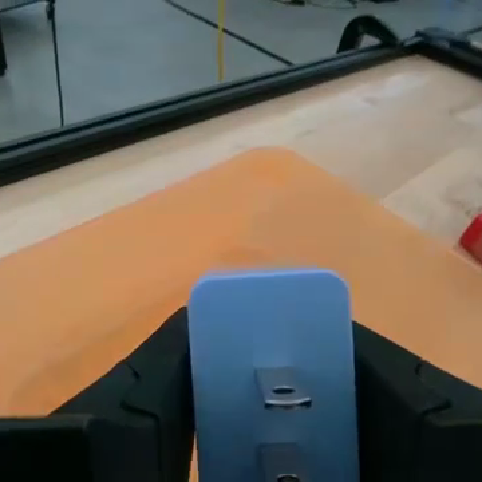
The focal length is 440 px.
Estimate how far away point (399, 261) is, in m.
0.286
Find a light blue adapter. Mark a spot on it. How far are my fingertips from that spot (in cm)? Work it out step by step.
Where the fingertips would meet: at (254, 321), depth ≈ 11.0 cm
Light blue adapter: at (271, 351), depth ≈ 7.5 cm
Ahead = object depth - fingertip depth = 7.5 - 11.0 = -3.5 cm
Right of the fingertips ≈ 0.0 cm
Down from the fingertips ≈ -0.1 cm
Distance = sqrt(ahead^2 + right^2 + down^2) = sqrt((-3.5)^2 + 0.0^2 + (-0.1)^2) = 3.5 cm
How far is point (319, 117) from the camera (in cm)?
42.3
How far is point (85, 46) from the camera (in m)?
2.624
